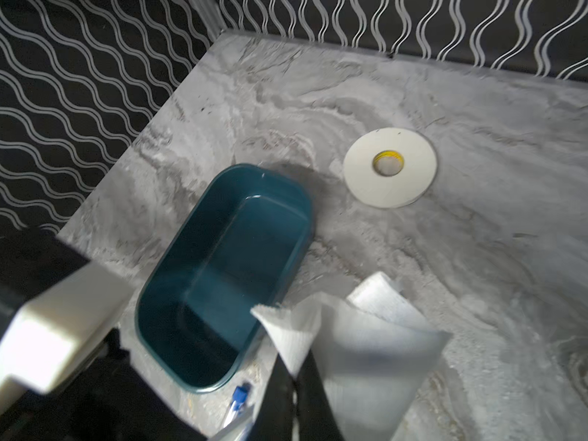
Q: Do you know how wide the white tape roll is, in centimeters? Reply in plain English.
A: 12.2 cm, roughly.
